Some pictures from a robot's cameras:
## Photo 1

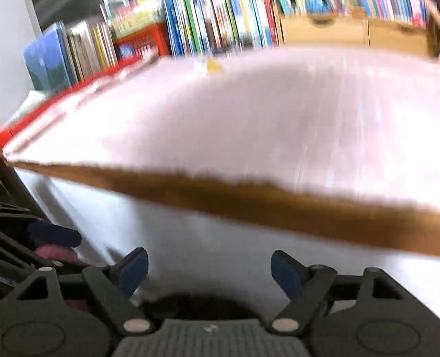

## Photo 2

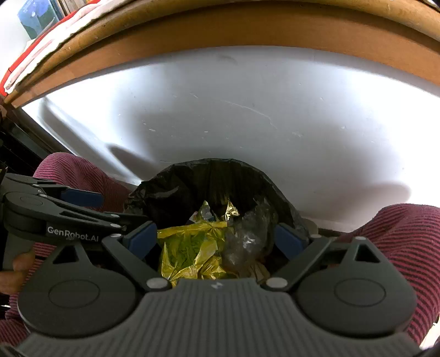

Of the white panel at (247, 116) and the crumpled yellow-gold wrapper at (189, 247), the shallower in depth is the white panel.
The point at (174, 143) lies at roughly 15.0 inches from the camera.
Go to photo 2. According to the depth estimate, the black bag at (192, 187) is 14.3 inches from the camera.
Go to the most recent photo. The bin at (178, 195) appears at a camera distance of 14.6 inches.
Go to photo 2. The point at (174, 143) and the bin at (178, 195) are 3.8 inches apart.
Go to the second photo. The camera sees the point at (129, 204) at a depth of 12.4 inches.
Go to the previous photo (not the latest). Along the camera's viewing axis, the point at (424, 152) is 6.2 inches out.
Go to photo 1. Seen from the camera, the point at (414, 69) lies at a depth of 13.4 inches.
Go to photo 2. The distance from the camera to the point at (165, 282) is 2.2 inches.
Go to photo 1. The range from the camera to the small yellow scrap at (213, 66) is 17.1 inches.
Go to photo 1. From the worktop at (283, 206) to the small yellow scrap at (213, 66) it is 13.4 inches.
